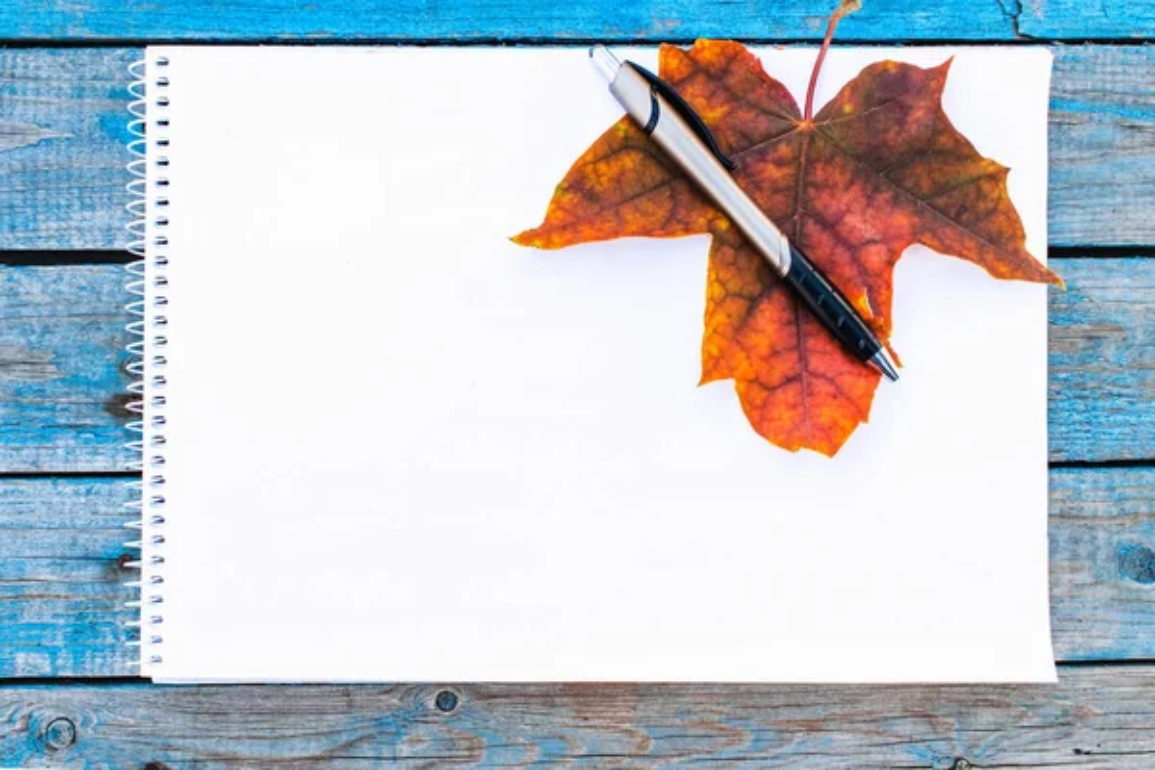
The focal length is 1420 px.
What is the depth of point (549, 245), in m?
0.463
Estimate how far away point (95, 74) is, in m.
0.494
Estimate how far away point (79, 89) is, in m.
0.494
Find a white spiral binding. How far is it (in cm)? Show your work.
Location: (149, 343)
Endpoints: (143, 672), (149, 60)
Size in the image = √((149 − 143)² + (672 − 60)²) = 612 px
Actual size ≈ 20.5 cm
Depth = focal length × actual size ÷ size in the image = 1420 × 20.5 ÷ 612 = 47.6 cm
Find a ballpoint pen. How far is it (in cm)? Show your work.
Location: (736, 201)
Endpoints: (597, 47), (894, 378)
Size in the image = √((894 − 597)² + (378 − 47)²) = 445 px
Actual size ≈ 14.2 cm
Depth = focal length × actual size ÷ size in the image = 1420 × 14.2 ÷ 445 = 45.3 cm
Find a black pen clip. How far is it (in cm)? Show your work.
Location: (684, 114)
Endpoints: (632, 62), (734, 168)
Size in the image = √((734 − 632)² + (168 − 62)²) = 147 px
Actual size ≈ 4.7 cm
Depth = focal length × actual size ÷ size in the image = 1420 × 4.7 ÷ 147 = 45.4 cm
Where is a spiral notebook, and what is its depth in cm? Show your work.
Location: (539, 401)
Endpoints: (131, 308), (1040, 516)
Size in the image = √((1040 − 131)² + (516 − 308)²) = 932 px
Actual size ≈ 31.2 cm
Depth = focal length × actual size ÷ size in the image = 1420 × 31.2 ÷ 932 = 47.5 cm
